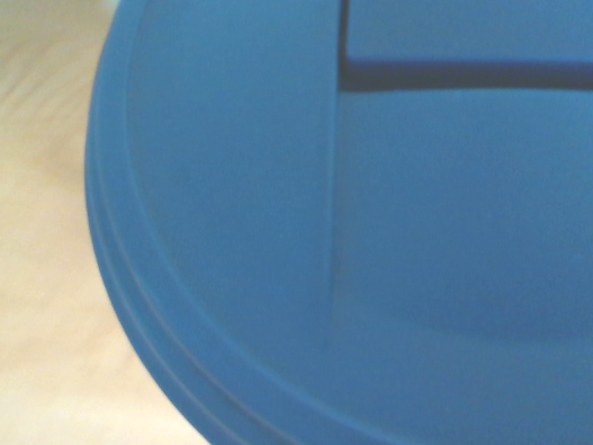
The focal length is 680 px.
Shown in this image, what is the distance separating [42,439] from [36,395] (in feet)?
0.073

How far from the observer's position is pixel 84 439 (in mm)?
348

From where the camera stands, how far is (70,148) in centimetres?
40.3

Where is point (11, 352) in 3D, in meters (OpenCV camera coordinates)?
(-0.151, 0.069, 0.364)

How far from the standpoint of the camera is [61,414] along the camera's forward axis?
13.88 inches

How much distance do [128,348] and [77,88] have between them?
0.540 ft

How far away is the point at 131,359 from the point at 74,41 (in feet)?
0.671

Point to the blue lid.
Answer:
(397, 228)

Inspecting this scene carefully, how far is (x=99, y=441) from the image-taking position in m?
0.348

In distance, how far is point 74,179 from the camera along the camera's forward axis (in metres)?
0.396

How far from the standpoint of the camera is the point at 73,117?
410 mm

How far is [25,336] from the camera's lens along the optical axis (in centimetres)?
36.6

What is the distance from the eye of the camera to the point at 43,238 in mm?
385

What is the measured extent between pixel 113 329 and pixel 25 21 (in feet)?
0.688

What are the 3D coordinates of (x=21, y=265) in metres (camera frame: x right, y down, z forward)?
(-0.152, 0.024, 0.380)
